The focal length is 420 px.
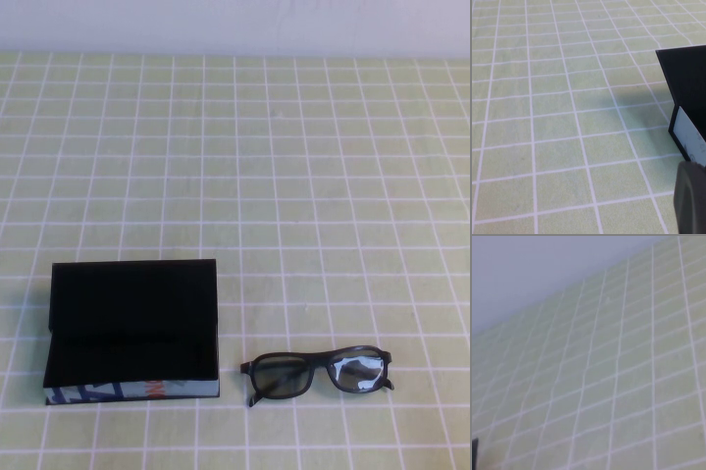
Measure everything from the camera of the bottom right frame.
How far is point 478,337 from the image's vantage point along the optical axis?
3.002 ft

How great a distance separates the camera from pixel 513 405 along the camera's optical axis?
59.9 centimetres

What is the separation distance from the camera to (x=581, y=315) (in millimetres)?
710

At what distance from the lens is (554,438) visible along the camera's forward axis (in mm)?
484

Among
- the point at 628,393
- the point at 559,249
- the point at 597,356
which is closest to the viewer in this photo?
the point at 628,393

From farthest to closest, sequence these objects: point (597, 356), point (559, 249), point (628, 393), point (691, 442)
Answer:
point (559, 249) > point (597, 356) > point (628, 393) > point (691, 442)

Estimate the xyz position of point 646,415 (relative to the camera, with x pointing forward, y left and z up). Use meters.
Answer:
(0.423, -0.058, -0.063)

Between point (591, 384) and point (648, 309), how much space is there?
0.480 feet

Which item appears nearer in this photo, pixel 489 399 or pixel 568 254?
pixel 489 399

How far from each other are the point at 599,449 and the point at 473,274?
558 mm

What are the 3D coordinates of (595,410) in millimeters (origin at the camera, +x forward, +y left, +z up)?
(479, -7, -66)

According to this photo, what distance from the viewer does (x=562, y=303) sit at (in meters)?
0.80

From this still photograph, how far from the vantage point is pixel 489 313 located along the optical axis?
91.6 cm

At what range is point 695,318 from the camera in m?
0.51

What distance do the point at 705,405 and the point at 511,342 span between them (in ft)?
1.56

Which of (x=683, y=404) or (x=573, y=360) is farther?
(x=573, y=360)

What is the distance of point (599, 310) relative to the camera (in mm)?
683

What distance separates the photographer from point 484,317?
0.93 m

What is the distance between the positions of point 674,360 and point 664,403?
0.208 ft

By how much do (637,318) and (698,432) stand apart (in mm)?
254

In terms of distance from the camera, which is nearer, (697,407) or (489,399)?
(697,407)

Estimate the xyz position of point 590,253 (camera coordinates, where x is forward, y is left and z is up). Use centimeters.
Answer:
(79.0, -0.2, 18.3)

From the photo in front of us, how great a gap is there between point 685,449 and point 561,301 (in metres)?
0.50
